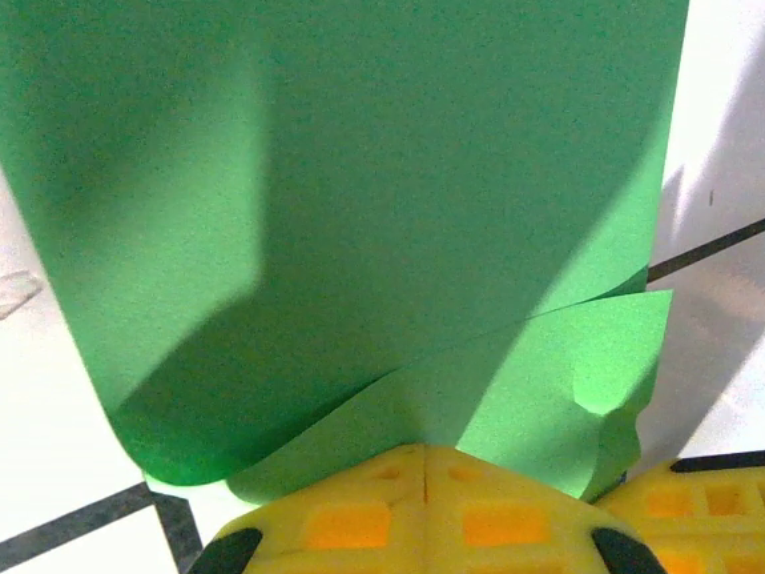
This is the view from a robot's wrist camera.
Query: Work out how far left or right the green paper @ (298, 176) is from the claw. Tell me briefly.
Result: About 0.015 m left, I think.
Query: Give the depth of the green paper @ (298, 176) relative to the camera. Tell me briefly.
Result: About 0.066 m.
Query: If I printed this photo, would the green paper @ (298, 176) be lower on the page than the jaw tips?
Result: No.
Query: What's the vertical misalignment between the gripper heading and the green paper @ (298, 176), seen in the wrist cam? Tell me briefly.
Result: 0.055 m up in the wrist view.
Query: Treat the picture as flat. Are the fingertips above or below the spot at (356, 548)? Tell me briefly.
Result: In the picture, the fingertips are above the spot at (356, 548).
